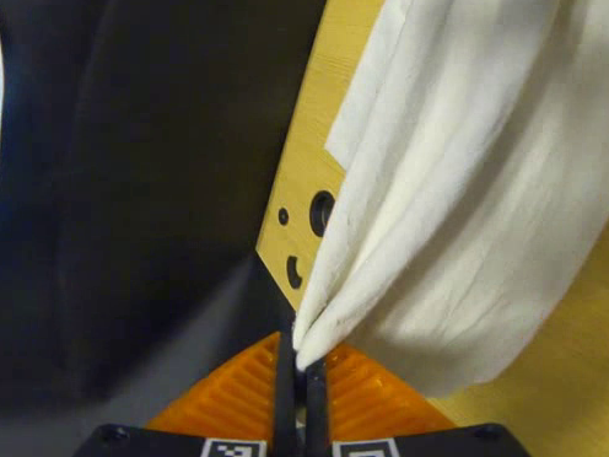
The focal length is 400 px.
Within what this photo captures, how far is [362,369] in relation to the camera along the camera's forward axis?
12.0 cm

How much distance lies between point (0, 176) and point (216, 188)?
25.7 cm

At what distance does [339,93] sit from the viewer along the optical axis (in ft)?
1.343

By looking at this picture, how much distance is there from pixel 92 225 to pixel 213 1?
0.976ft

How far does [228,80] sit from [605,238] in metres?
0.391

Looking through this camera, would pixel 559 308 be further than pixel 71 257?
No

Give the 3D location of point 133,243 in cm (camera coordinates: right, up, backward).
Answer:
(-19.9, -2.7, -43.0)

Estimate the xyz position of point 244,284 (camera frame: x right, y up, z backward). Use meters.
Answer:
(-0.090, -0.098, -0.590)

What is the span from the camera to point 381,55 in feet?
1.146

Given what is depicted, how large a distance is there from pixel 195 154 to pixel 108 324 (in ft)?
0.922

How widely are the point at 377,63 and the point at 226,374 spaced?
0.354 meters

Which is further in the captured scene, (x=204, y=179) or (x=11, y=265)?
(x=204, y=179)

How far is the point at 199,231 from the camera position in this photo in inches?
19.22

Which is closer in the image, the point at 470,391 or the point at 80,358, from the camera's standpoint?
the point at 470,391

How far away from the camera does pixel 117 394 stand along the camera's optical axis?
48.4 cm

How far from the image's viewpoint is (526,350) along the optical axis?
0.233 meters

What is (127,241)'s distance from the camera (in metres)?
0.422

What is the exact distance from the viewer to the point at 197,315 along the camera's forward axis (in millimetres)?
554

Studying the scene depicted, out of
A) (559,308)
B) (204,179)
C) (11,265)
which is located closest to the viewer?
(559,308)

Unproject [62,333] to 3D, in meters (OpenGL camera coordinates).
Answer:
(-0.305, -0.168, -0.422)

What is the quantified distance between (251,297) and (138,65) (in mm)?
402

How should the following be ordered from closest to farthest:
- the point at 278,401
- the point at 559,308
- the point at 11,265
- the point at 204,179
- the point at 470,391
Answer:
1. the point at 278,401
2. the point at 559,308
3. the point at 470,391
4. the point at 11,265
5. the point at 204,179

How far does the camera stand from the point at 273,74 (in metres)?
0.427
